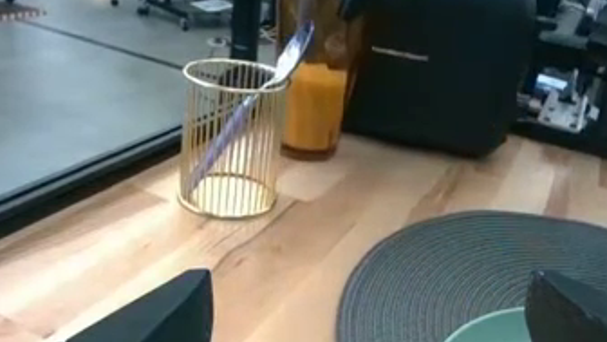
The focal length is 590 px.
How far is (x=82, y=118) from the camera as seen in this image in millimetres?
2973

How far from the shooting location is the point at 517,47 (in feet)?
1.883

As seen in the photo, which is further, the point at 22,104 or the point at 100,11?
the point at 100,11

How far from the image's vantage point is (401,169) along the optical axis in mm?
576

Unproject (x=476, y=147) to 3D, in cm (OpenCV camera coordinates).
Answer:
(18.2, -2.4, 61.5)

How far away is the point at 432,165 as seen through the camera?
23.40 inches

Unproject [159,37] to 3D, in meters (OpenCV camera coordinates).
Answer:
(-1.082, -1.005, 4.484)

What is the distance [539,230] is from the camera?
19.25 inches

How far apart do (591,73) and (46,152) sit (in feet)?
7.821

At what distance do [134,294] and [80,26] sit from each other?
4.641 metres

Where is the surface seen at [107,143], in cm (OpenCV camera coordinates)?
(-90.8, -12.3, 274.3)

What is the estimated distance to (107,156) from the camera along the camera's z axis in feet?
1.636

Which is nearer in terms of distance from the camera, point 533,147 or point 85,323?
point 85,323

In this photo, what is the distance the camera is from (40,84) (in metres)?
3.338

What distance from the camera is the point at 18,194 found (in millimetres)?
418

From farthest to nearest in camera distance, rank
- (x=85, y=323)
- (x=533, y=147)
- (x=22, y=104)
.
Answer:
1. (x=22, y=104)
2. (x=533, y=147)
3. (x=85, y=323)

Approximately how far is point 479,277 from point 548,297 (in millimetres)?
331

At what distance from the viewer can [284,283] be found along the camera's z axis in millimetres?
383

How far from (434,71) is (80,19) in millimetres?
4682

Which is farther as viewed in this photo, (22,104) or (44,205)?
(22,104)

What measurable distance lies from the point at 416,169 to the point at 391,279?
0.674ft

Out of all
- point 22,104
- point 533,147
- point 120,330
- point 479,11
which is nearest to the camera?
point 120,330

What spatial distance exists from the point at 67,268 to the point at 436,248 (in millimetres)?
260
